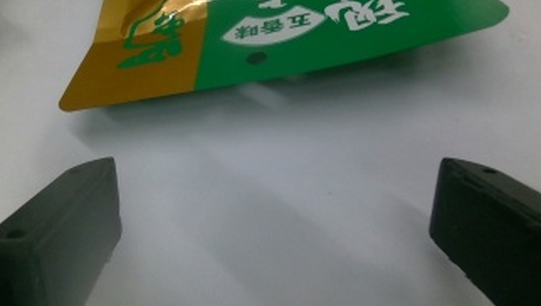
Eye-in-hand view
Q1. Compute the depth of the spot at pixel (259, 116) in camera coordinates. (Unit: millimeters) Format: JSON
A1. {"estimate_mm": 142}

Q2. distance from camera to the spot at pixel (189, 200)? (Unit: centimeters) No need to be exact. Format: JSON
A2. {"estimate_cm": 13}

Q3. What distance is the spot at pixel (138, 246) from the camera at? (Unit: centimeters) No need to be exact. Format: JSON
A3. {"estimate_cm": 12}

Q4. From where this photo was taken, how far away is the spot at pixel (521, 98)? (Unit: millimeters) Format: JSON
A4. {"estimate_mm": 130}

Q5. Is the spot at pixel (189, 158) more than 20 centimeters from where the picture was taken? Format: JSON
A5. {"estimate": false}

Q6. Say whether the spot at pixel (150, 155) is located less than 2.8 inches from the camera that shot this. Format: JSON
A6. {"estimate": false}

